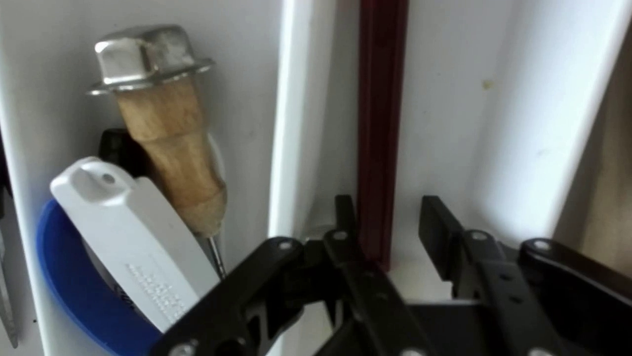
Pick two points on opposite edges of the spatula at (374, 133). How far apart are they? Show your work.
Physical size ≈ 1.7 cm
Opposite edges: (358, 132), (398, 135)
Size in the image = √((398 - 358)² + (135 - 132)²) = 40 px
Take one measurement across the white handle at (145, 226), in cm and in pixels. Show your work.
Physical size ≈ 3.2 cm
Opposite edges: (101, 261), (172, 207)
Size in the image = √((172 - 101)² + (261 - 207)²) = 89 px
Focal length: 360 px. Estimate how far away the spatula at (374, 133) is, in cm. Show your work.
Distance from the camera = focal length × physical size / size in the image = 360 × 1.7 / 40 = 15.3 cm
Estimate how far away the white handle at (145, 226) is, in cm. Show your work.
Distance from the camera = focal length × physical size / size in the image = 360 × 3.2 / 89 = 12.9 cm
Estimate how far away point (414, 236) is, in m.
0.18
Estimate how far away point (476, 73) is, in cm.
15.2
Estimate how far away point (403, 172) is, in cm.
16.7
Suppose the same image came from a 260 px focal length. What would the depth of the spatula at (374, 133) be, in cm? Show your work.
Distance from the camera = focal length × physical size / size in the image = 260 × 1.7 / 40 = 11.1 cm
